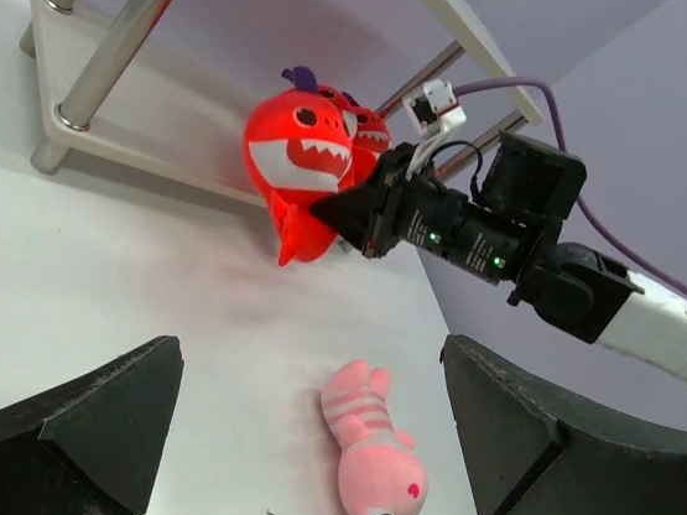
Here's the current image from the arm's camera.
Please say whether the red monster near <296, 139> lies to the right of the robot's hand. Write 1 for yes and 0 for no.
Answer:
0
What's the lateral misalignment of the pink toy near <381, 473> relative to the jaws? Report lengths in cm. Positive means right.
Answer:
5.5
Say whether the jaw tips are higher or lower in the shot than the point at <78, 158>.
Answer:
lower
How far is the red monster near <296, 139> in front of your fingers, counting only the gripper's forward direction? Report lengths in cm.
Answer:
32.2
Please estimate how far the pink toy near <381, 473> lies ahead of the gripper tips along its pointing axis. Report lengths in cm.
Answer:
7.6
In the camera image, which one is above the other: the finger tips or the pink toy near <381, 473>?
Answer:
the finger tips
